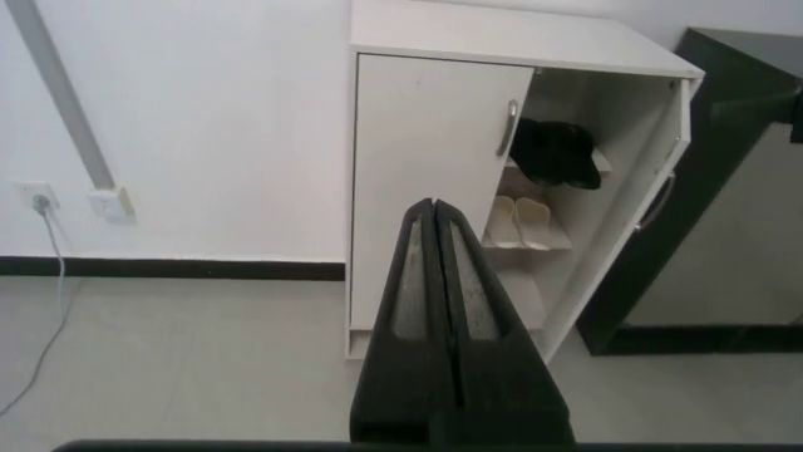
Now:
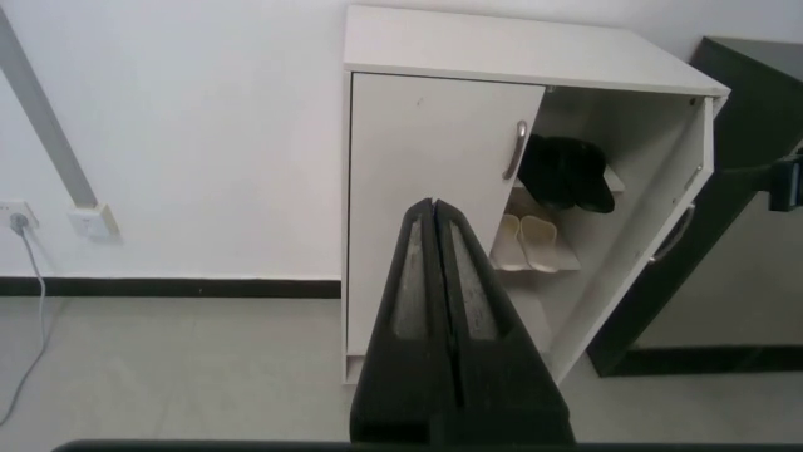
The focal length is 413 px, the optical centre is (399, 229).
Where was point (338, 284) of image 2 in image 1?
[342, 266]
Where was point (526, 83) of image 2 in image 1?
[516, 64]
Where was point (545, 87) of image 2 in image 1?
[533, 68]
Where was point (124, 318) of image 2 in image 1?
[138, 297]
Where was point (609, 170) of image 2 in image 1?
[596, 151]
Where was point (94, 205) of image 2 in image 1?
[112, 187]
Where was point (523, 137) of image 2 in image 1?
[514, 116]
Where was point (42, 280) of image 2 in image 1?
[61, 260]
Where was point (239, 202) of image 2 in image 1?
[248, 185]
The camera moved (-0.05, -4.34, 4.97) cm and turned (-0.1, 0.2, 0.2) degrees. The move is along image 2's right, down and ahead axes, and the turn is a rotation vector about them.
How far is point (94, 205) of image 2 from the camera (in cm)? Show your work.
Same point in image 1: (112, 187)
Lens distortion: small
With the camera's turn undone = (112, 187) rotated by (0.1, -0.2, -0.2) degrees = (110, 187)
Shift in y = 187 - 205 = -18 px
Pixels from centre = 187 - 229 = -42 px
Depth = (focal length · move down - pixels from centre · move ahead) / shift = (413 · (-4.34) - (-42) · 4.97) / (-18) = (-1792.42 - (-208.74)) / (-18) = -1583.68 / (-18) = 88.0 cm
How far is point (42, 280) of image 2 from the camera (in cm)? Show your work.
Same point in image 1: (61, 260)
Lens distortion: small
With the camera's turn undone = (61, 260) rotated by (0.1, -0.2, -0.2) degrees = (59, 261)
Shift in y = 261 - 280 = -19 px
Pixels from centre = 261 - 229 = 32 px
Depth = (focal length · move down - pixels from centre · move ahead) / shift = (413 · (-4.34) - 32 · 4.97) / (-19) = (-1792.42 - 159.04) / (-19) = -1951.46 / (-19) = 102.7 cm
